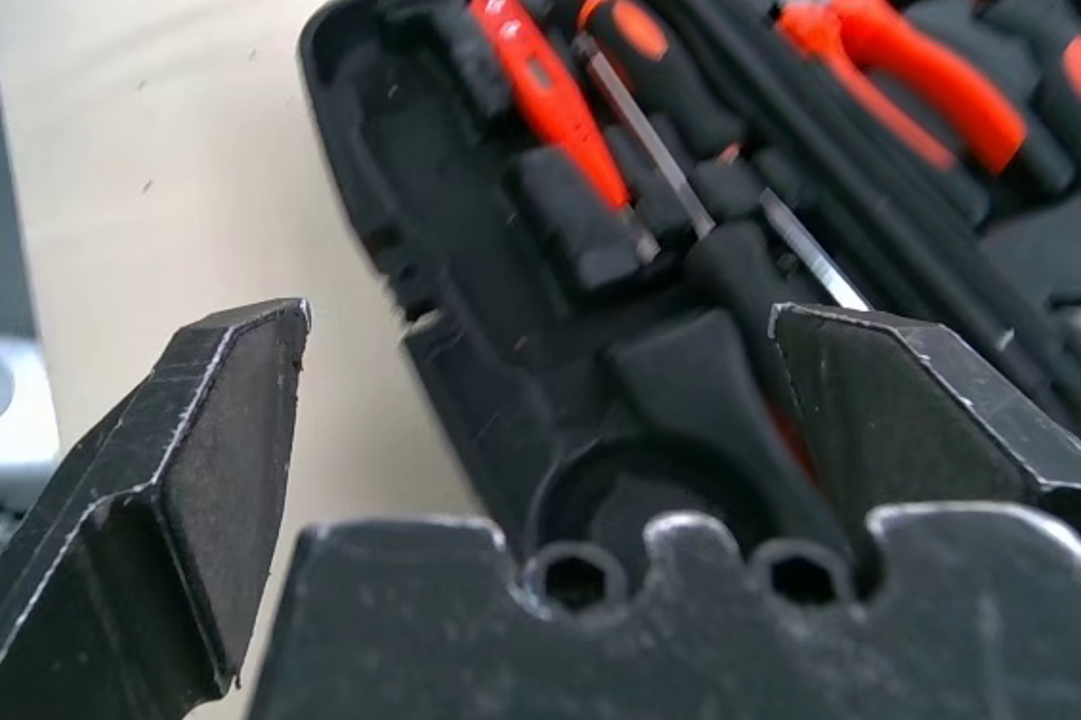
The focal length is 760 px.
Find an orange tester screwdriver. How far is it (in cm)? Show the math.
Position in the image: (552, 105)
Endpoints: (543, 139), (589, 111)
Size in pixels = sqrt((589 - 543)**2 + (139 - 111)**2) = 54 px
True size ~ 1.7 cm
Depth = focal length * true size / size in pixels = 760 * 1.7 / 54 = 23.9 cm
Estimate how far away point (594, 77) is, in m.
0.259
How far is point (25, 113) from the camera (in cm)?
27.7
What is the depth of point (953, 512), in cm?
5.3
